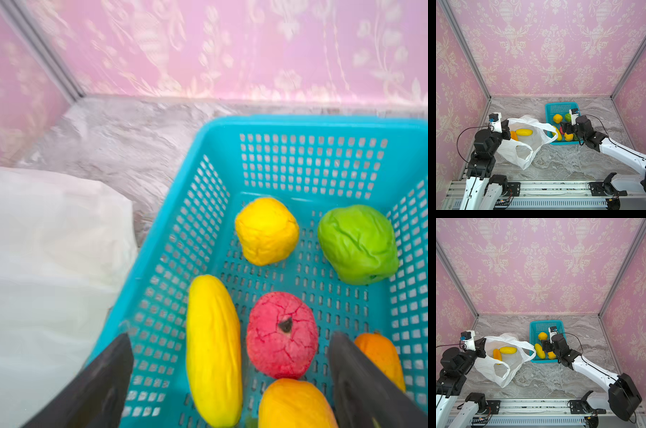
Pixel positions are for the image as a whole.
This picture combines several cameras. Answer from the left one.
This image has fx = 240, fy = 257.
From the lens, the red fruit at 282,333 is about 20.2 centimeters away.
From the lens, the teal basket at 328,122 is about 25.5 centimeters away.
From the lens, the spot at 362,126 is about 24.3 centimeters away.
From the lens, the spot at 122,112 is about 57.8 centimeters away.
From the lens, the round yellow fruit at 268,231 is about 25.0 centimeters away.
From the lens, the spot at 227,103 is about 50.0 centimeters away.
